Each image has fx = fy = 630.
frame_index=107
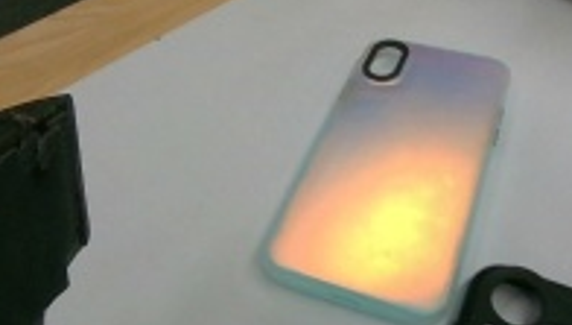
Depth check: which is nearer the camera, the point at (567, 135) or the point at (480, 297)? the point at (480, 297)
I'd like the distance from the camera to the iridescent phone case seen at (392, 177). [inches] 11 in
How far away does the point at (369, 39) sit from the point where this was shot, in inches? 13 in
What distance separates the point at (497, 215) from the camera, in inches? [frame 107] 10 in
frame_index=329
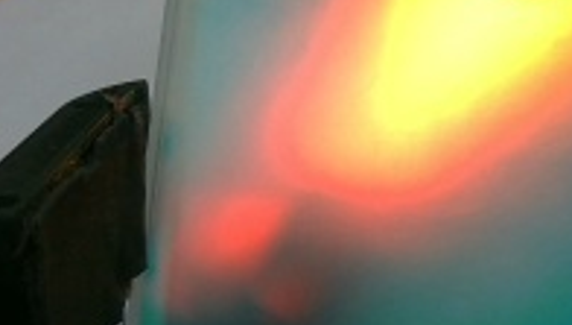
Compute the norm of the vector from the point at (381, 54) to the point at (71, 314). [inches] 2 in
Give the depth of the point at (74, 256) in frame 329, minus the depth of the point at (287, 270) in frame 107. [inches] -7 in
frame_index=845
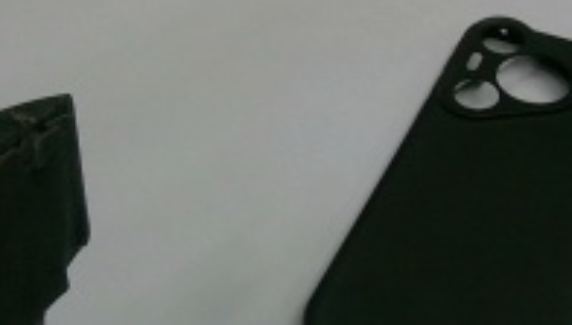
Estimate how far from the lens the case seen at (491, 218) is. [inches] 8 in
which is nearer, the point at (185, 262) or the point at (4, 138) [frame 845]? the point at (4, 138)
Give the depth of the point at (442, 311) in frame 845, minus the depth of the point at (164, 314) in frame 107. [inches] -2 in
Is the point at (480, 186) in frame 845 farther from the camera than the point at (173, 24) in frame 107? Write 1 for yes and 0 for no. 0
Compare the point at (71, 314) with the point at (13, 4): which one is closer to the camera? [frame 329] the point at (71, 314)
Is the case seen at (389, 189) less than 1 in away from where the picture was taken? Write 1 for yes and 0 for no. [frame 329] 0
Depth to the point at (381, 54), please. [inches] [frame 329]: 3 in
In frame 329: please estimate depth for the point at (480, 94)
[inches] 3 in
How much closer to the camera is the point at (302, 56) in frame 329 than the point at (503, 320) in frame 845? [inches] 4 in
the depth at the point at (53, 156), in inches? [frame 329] 3 in
